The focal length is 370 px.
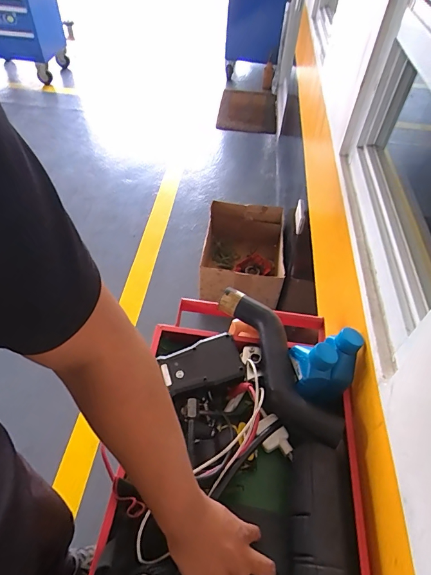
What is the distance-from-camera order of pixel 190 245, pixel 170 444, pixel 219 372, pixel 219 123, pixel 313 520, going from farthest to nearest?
pixel 219 123
pixel 190 245
pixel 219 372
pixel 313 520
pixel 170 444

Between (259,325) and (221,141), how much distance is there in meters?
2.28

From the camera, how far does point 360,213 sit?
71.7 centimetres

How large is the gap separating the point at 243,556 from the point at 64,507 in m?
0.40

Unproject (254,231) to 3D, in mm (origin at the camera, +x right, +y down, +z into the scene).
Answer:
(190, -274, 1799)

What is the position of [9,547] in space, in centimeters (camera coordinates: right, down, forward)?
(-32.1, 40.6, 57.7)

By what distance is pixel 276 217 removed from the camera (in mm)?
1750

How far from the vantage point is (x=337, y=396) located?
0.61m

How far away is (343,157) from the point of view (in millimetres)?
836

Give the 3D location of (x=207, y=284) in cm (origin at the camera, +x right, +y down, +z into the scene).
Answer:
(-3.3, -1.2, 152.2)

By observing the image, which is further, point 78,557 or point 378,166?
point 78,557

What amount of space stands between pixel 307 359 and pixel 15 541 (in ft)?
1.80

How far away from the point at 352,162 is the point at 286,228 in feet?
2.52

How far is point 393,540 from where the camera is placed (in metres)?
0.43

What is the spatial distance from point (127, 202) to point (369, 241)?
1.66m

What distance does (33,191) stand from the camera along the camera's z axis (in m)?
0.22

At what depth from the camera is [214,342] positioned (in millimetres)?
625

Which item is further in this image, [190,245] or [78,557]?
[190,245]

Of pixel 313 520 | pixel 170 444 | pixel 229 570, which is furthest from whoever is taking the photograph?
pixel 313 520

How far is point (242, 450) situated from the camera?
53.1cm

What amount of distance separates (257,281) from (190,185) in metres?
1.00

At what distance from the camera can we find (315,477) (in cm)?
50.9

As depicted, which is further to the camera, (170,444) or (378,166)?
(378,166)
